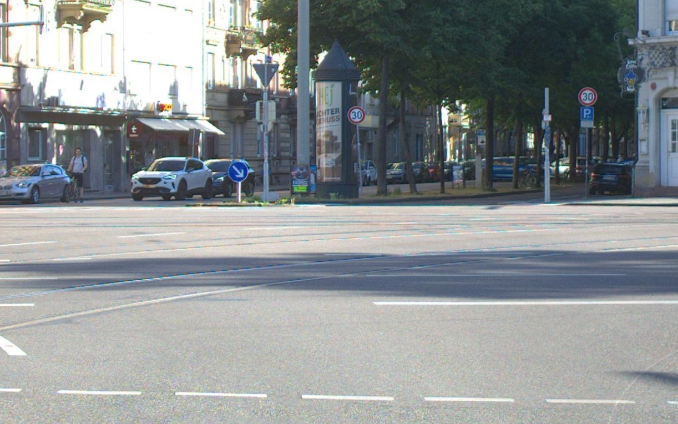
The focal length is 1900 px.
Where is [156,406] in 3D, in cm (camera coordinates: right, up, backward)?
(-102, -107, -1059)

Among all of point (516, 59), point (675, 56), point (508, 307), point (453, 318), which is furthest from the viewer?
point (516, 59)

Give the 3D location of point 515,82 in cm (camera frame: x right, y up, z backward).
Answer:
(732, 531, -7889)

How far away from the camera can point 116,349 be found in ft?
43.1

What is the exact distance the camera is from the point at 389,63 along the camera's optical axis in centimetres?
7462

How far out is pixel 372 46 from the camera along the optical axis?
70336 millimetres

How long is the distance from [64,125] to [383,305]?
63316mm

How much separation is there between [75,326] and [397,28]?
53.4 meters

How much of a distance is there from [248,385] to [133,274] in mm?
9112

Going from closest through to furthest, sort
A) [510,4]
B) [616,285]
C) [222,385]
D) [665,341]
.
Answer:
[222,385]
[665,341]
[616,285]
[510,4]

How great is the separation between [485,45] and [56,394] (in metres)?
59.3

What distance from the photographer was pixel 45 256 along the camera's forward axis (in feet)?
77.2

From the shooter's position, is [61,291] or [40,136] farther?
[40,136]

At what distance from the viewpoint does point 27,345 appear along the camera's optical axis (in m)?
13.3

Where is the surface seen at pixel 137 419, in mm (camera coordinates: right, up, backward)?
(-1050, -1074, -9935)

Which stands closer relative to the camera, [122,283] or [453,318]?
[453,318]

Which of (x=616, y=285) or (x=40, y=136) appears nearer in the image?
(x=616, y=285)

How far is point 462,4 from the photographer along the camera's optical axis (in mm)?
69083

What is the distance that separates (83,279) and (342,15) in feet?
163

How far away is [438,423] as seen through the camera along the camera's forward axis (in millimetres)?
10261

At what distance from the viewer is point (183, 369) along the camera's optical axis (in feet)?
39.6

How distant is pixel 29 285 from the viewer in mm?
18888

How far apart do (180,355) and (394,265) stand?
9.31m
